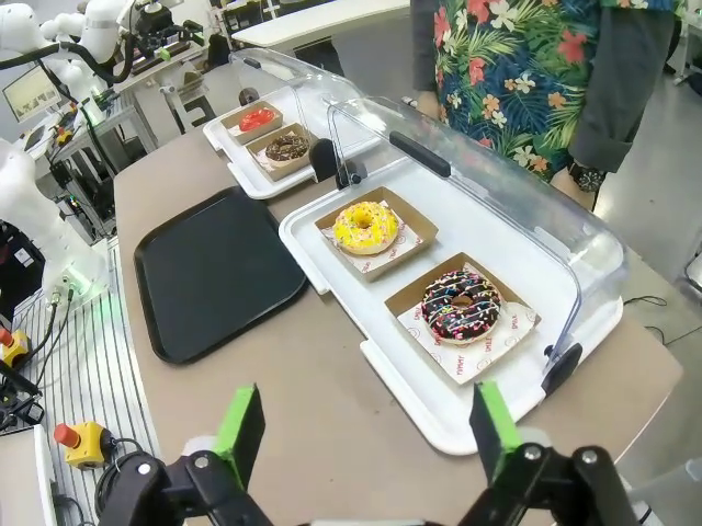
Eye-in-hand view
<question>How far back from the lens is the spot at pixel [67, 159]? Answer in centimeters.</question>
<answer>approx. 191.7 centimeters</answer>
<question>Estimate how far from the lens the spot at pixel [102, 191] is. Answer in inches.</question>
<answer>approx. 89.2 inches</answer>
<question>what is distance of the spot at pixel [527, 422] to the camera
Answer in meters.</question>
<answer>approx. 0.372 meters</answer>
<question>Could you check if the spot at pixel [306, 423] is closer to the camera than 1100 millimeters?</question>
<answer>yes</answer>
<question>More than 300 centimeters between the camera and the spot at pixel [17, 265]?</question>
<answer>no</answer>
